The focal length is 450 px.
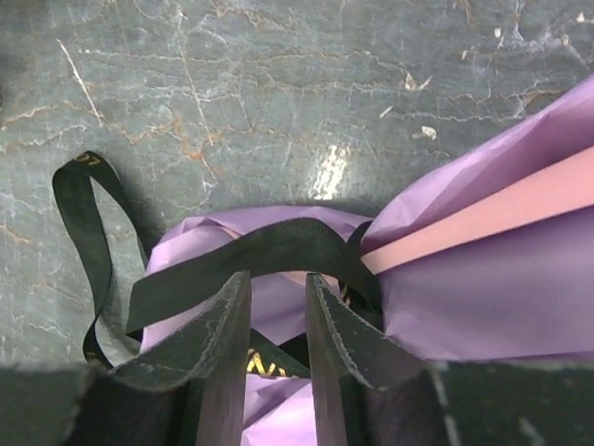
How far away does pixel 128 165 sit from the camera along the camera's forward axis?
29.0cm

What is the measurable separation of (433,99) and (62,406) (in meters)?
0.212

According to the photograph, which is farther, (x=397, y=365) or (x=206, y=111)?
(x=206, y=111)

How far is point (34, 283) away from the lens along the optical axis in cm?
33.9

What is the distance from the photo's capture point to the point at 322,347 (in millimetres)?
102

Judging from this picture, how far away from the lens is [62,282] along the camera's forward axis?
0.327 m

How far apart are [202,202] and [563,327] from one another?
19.9cm

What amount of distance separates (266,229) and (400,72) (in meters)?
0.109

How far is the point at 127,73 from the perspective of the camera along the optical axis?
0.282 m

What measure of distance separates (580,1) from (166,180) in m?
0.230

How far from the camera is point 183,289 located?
20.2 centimetres

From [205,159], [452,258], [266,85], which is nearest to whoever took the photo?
[452,258]

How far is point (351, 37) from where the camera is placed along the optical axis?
0.225 m

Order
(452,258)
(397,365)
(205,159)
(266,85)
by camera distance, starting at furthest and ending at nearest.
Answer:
(205,159)
(266,85)
(452,258)
(397,365)

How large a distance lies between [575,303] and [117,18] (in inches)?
11.43

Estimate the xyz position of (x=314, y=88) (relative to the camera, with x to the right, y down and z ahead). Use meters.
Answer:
(0.009, -0.070, 0.235)

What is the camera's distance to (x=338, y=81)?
0.755ft

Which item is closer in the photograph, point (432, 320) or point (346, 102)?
point (432, 320)

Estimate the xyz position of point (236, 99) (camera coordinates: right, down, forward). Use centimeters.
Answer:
(-3.5, -7.0, 25.4)

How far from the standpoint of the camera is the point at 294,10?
23.5 cm

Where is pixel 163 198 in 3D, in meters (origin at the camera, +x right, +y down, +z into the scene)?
(-0.085, -0.015, 0.282)

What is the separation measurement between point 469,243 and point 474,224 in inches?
0.54

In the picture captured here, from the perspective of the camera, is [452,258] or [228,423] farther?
[452,258]
